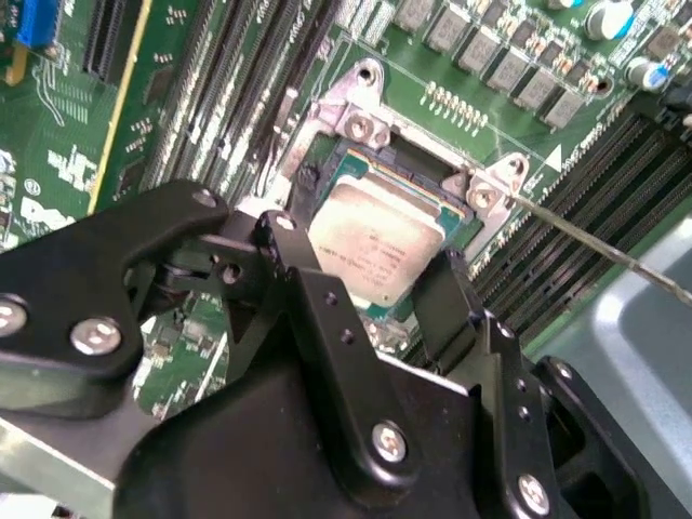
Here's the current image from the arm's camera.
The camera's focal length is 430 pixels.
camera to pixel (111, 331) longer than camera to the cpu @ (378, 238)? Yes or no?
Answer: no
camera to pixel (196, 171) longer than camera to pixel (309, 26)? Yes or no?
Answer: yes
camera to pixel (317, 225) longer than camera to pixel (535, 454)? Yes or no?
Answer: yes
How much distance lies between the cpu @ (378, 238) and pixel (654, 244), point to point (inches)? A rough figure will do. Tell me briefly.
Answer: ~4 inches
